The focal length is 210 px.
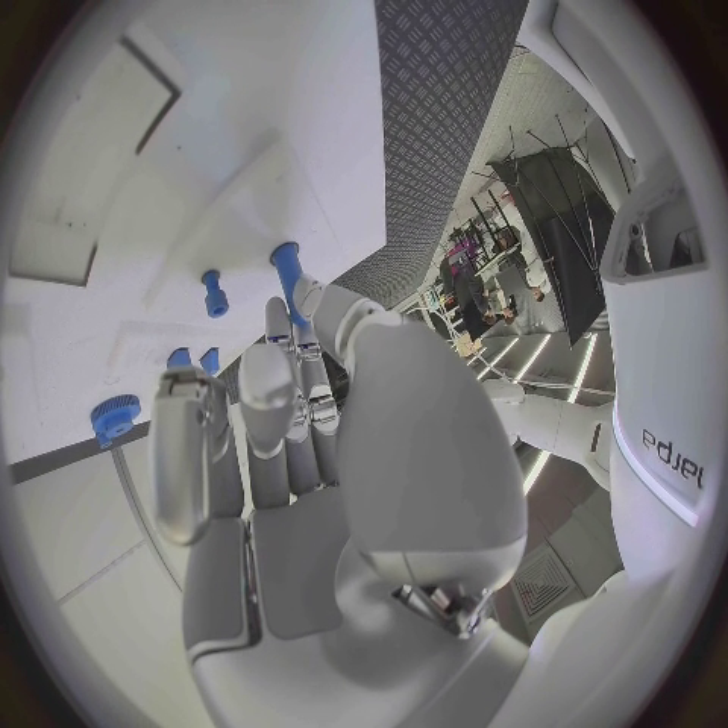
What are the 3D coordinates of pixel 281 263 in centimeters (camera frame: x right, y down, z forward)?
(-4.7, -5.1, 11.8)

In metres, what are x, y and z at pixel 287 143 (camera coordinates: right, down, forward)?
(-0.030, -0.078, 0.067)

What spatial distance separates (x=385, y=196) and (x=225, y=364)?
0.24 meters

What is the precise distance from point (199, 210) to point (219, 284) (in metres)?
0.05

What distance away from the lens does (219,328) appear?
0.16 meters

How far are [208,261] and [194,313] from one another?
44 millimetres

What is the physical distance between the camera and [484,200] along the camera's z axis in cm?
181.6

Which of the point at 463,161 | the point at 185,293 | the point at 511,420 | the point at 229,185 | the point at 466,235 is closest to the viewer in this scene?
the point at 229,185

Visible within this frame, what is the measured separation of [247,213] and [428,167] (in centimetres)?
14.1

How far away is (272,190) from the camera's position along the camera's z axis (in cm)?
8.4

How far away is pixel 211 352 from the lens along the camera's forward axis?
170mm

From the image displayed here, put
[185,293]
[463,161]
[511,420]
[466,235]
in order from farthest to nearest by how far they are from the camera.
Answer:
[466,235]
[511,420]
[463,161]
[185,293]

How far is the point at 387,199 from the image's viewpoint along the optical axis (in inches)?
5.85

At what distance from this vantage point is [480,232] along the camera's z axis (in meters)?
1.92

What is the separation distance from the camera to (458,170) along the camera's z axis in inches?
5.82

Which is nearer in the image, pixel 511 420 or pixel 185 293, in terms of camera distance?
pixel 185 293

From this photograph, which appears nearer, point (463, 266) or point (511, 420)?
point (511, 420)

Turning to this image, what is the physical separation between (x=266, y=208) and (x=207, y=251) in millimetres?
36

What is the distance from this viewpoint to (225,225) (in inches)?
3.16

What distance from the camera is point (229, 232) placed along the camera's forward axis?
0.09 metres

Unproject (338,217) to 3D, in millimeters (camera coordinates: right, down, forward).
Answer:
(-12, -85, 135)

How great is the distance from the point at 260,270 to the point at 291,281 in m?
0.03

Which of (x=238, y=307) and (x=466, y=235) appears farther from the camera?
(x=466, y=235)
